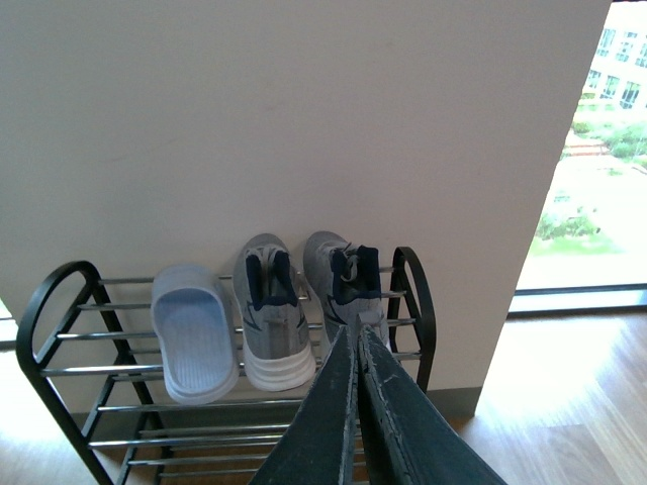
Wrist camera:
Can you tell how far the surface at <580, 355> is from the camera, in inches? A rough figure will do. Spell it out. forty-seven inches
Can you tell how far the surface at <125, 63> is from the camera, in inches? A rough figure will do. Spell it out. nineteen inches
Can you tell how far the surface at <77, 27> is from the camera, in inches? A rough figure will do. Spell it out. eighteen inches
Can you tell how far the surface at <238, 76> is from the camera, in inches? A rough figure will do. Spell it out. nineteen inches
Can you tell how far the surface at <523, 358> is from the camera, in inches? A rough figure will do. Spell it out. forty-six inches
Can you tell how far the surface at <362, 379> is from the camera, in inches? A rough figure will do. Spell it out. three inches
